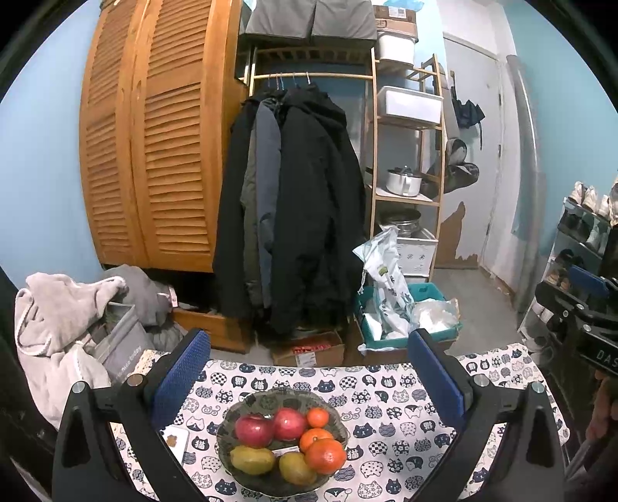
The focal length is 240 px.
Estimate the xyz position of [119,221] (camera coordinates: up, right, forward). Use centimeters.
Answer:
(16.1, -78.2, 74.6)

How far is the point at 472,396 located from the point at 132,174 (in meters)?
0.999

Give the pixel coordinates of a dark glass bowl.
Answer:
(228, 425)

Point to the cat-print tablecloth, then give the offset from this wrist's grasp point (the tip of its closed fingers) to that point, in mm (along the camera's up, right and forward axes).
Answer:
(386,406), offset (-285, 175, 300)

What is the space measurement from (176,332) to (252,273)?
1.705 ft

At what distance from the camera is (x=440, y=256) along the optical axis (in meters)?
1.761

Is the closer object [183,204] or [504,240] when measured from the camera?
[183,204]

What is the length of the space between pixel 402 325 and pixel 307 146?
0.625 metres

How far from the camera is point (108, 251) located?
81.4 cm

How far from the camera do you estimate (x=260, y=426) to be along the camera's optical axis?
1.047ft

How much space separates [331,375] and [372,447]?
8.14 inches

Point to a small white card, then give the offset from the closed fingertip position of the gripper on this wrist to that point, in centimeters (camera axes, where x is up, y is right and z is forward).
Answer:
(176, 440), offset (-33.7, -27.0, 19.5)

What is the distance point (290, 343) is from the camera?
94.5 cm

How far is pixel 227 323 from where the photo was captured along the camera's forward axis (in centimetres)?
91.3

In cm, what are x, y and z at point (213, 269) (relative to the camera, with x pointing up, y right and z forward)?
(-2.8, -30.8, 73.5)

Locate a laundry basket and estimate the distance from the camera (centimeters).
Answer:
(122,345), 44.3 centimeters

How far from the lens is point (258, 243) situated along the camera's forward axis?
666 mm

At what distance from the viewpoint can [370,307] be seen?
820mm

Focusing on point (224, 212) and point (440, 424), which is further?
point (224, 212)

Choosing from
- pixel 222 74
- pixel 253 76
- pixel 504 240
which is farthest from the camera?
pixel 504 240

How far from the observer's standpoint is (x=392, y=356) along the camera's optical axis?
0.675 meters
